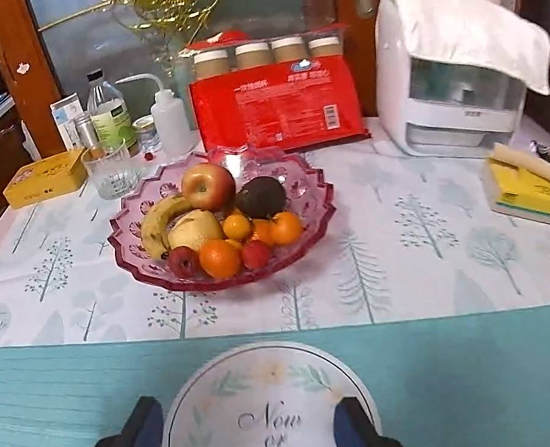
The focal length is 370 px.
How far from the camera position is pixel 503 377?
0.31m

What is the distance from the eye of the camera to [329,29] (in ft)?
1.95

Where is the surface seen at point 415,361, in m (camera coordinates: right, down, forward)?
(0.147, 0.134, 0.336)

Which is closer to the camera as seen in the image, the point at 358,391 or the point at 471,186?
the point at 358,391

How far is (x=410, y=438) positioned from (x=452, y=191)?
0.40 m

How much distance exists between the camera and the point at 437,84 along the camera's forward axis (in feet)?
1.73

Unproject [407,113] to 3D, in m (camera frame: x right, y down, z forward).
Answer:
(0.216, -0.189, 0.559)

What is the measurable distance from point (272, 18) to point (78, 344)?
2.212 feet

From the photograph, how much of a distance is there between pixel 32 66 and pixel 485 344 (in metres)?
0.94

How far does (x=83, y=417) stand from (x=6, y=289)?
0.976ft

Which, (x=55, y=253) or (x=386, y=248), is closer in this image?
(x=386, y=248)

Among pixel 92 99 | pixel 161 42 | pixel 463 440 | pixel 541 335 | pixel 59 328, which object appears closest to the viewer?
pixel 463 440

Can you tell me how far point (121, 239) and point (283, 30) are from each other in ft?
1.78

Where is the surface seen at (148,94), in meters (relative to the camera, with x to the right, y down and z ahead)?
(-0.251, -0.279, 0.699)

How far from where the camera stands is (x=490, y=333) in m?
0.35

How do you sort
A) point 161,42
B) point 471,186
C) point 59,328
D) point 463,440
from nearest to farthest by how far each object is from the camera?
point 463,440, point 59,328, point 471,186, point 161,42

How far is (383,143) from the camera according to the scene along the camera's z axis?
0.66 meters

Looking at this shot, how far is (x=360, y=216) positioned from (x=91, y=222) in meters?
0.43

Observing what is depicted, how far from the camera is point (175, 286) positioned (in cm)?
34.3

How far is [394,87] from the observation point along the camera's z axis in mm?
570

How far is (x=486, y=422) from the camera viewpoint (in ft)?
0.90

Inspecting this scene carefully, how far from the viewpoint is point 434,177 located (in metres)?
0.57

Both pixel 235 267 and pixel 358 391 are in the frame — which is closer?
pixel 358 391
